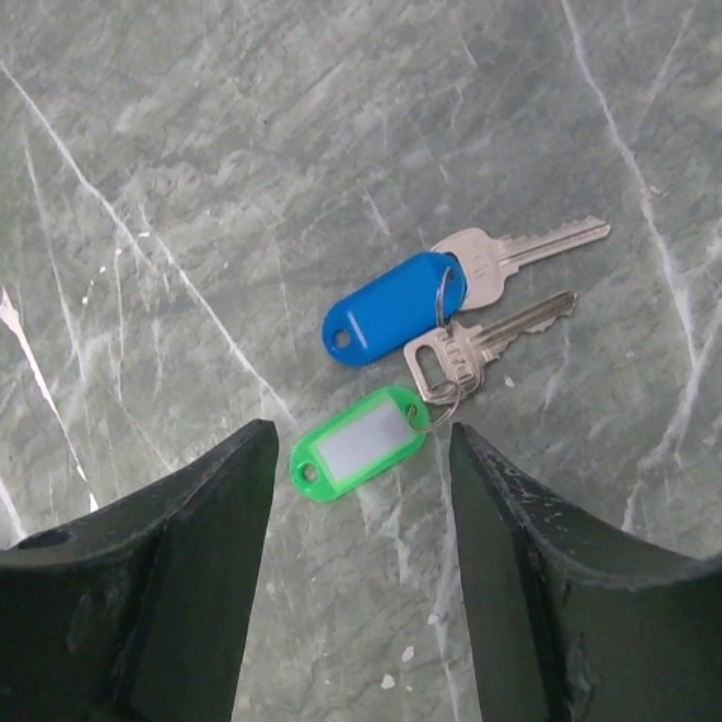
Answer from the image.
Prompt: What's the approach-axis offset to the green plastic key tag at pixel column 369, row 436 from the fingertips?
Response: 1.8 centimetres

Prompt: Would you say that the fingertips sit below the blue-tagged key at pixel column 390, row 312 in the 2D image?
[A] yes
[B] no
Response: A

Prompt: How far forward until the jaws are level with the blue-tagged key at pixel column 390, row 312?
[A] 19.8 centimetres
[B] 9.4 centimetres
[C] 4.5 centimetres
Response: C

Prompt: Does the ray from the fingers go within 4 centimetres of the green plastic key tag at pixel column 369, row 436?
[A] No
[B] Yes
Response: B

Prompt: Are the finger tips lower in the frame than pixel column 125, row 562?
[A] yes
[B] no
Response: B

